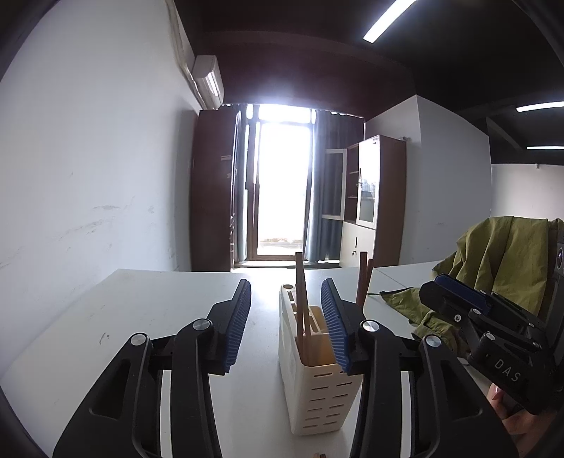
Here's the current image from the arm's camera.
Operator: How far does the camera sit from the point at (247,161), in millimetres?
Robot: 3219mm
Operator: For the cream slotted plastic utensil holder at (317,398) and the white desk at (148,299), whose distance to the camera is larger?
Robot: The white desk
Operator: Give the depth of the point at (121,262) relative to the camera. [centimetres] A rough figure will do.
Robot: 84cm
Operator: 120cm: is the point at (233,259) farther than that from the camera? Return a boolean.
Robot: True
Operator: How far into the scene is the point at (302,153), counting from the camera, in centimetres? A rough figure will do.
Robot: 328cm
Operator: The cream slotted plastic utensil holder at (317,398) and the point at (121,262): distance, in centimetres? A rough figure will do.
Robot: 107cm
